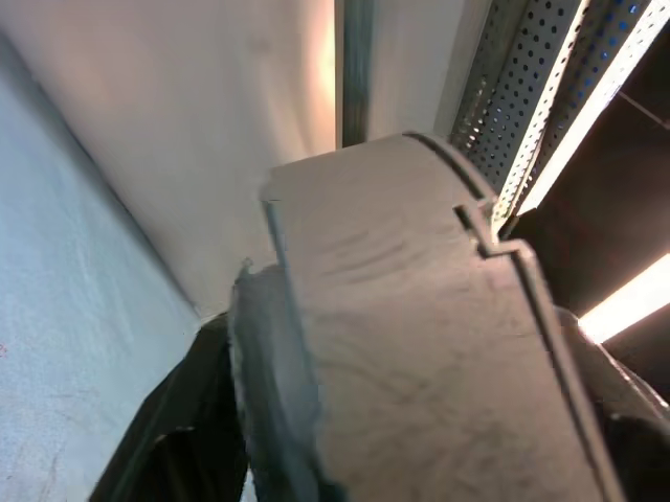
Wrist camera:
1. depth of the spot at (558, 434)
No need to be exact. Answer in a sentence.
The spot at (558, 434) appears at a camera distance of 0.06 metres.
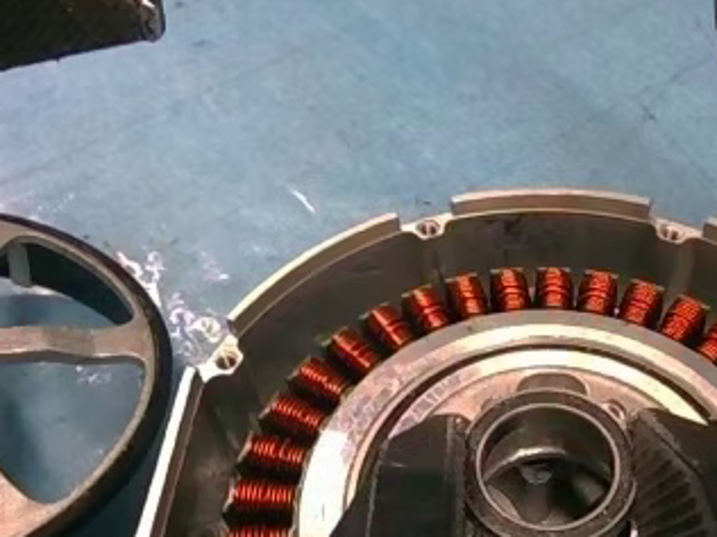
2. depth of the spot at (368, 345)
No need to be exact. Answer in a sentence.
The spot at (368, 345) appears at a camera distance of 0.13 metres.
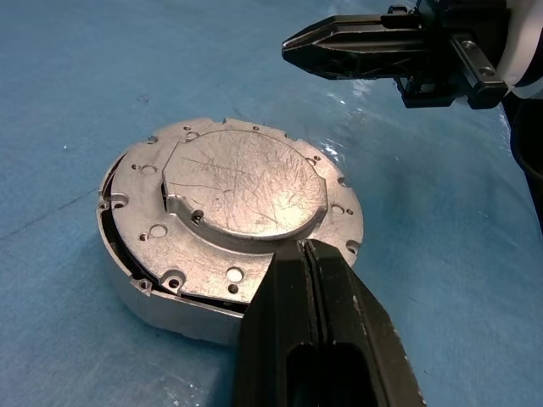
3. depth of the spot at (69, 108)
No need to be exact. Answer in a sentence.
The spot at (69, 108) appears at a camera distance of 0.19 metres.
